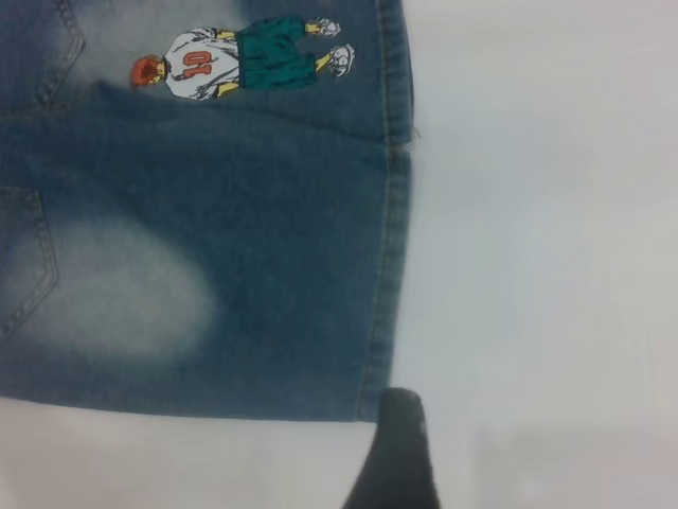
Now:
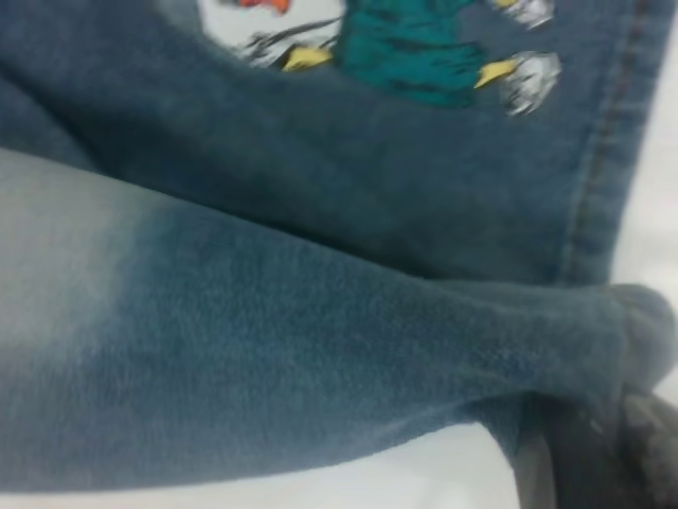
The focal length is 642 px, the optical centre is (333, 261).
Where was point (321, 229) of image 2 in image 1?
[269, 163]
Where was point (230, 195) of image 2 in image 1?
[217, 165]
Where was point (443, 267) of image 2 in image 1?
[339, 158]
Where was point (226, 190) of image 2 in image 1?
[214, 163]
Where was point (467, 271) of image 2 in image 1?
[353, 155]
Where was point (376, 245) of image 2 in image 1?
[301, 160]
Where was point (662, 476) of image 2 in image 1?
on the gripper
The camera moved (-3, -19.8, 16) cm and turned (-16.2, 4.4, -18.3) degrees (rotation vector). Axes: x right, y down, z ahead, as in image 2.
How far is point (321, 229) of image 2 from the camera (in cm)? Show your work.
In image 1: (269, 163)
Lens distortion: small
Without the rotation = (269, 163) rotated by (16.2, -4.4, 18.3) degrees = (280, -61)
Disparity in y = -61 − 229 = -290 px
Pixels from centre = -61 − 261 = -322 px
Depth = (focal length × move down − pixels from centre × move ahead) / disparity = (642 × (-19.8) − (-322) × 16) / (-290) = (-12711.6 − (-5152)) / (-290) = -7559.6 / (-290) = 26.1 cm
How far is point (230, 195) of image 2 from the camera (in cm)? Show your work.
In image 1: (217, 165)
Lens distortion: small
Without the rotation = (217, 165) rotated by (16.2, -4.4, 18.3) degrees = (223, -80)
Disparity in y = -80 − 195 = -275 px
Pixels from centre = -80 − 261 = -341 px
Depth = (focal length × move down − pixels from centre × move ahead) / disparity = (642 × (-19.8) − (-341) × 16) / (-275) = (-12711.6 − (-5456)) / (-275) = -7255.6 / (-275) = 26.4 cm
